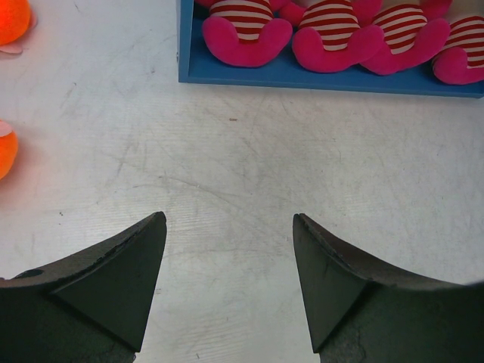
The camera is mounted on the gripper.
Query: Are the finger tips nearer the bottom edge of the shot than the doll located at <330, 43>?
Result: yes
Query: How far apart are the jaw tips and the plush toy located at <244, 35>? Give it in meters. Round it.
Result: 0.28
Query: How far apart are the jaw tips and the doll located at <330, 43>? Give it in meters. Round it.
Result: 0.33
